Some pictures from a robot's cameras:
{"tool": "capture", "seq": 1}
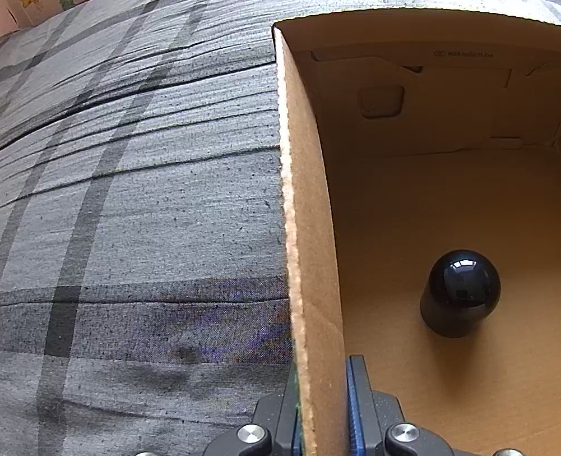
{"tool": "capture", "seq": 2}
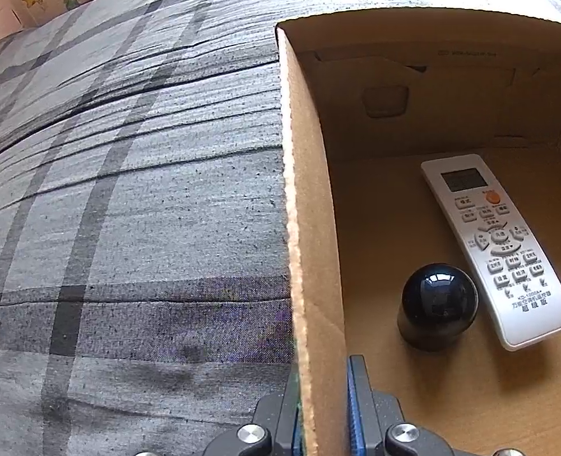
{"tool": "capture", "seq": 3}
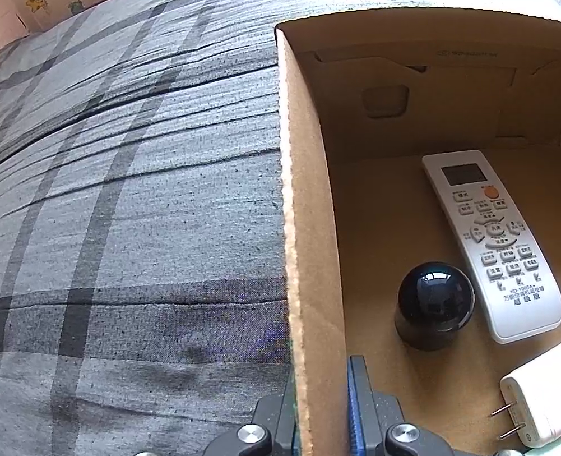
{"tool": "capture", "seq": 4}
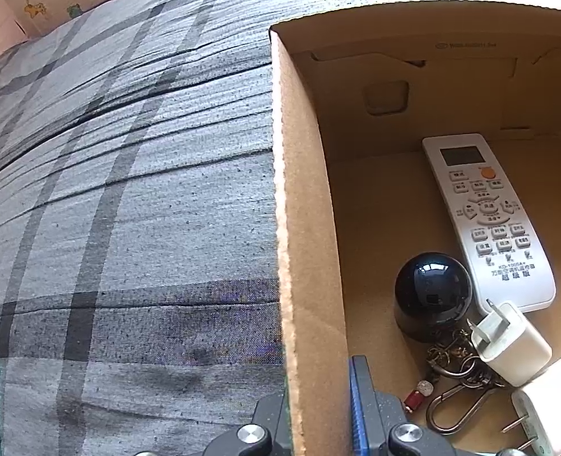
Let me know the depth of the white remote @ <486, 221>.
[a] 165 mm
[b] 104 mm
a
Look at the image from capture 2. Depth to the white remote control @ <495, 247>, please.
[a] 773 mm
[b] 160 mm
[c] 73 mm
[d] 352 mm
b
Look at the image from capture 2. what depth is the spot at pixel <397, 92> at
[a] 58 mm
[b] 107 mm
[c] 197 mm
c
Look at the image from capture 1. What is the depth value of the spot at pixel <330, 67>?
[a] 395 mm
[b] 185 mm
b
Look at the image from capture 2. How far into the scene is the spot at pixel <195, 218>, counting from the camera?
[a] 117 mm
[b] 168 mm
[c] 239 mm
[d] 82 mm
c
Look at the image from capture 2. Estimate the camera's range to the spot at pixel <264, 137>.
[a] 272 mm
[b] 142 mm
a
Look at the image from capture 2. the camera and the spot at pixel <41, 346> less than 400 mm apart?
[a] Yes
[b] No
a
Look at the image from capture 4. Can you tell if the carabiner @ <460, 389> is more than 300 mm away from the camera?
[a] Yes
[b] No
b
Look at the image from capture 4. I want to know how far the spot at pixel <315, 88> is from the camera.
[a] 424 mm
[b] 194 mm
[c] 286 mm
b
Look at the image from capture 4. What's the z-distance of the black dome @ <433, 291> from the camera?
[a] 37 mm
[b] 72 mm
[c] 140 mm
c
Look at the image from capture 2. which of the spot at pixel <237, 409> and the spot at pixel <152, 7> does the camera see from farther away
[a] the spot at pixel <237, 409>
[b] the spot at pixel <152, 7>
b
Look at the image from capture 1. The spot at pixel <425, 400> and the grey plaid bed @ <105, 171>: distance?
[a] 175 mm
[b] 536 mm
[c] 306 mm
c
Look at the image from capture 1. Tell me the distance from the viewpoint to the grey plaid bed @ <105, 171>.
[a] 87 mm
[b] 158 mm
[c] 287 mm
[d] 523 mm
c
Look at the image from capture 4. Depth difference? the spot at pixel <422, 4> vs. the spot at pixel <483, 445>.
22 mm
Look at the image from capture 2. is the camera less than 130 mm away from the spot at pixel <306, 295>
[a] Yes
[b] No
a
